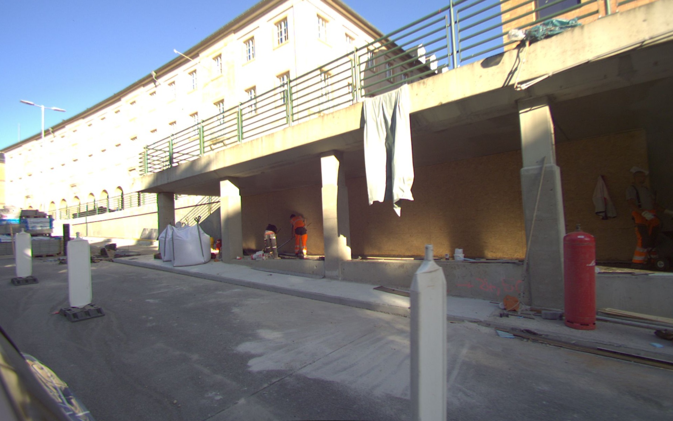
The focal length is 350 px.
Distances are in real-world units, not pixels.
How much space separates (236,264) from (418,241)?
5.48 m

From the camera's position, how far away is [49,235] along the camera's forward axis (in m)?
15.5

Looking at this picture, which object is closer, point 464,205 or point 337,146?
point 337,146

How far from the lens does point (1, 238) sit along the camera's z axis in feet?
52.1

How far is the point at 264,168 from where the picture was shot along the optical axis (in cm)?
921

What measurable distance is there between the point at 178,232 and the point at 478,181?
371 inches

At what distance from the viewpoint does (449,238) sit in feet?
33.2

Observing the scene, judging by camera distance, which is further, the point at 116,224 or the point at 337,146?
the point at 116,224

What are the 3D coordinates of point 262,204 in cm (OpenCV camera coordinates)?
(-307, -22, 1559)

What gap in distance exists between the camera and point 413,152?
19.6ft

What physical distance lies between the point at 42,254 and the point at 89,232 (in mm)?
17959

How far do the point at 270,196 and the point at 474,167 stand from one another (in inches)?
340

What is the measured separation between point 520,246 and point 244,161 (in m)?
7.42

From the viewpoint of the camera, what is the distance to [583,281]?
4.70m

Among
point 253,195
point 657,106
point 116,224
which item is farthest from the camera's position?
point 116,224

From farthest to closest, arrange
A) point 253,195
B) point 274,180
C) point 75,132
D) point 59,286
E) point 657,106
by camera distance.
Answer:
1. point 75,132
2. point 253,195
3. point 274,180
4. point 59,286
5. point 657,106

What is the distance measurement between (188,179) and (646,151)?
38.6 feet

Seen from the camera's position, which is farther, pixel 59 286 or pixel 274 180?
pixel 274 180

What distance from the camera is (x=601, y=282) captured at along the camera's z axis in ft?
13.4

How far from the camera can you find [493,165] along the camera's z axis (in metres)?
9.34

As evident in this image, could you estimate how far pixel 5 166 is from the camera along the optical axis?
64.9 meters

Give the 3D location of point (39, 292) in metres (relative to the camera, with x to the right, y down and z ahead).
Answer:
(-6.41, 1.77, 7.68)

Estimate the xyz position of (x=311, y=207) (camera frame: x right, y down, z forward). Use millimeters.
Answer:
(-756, -77, 13639)
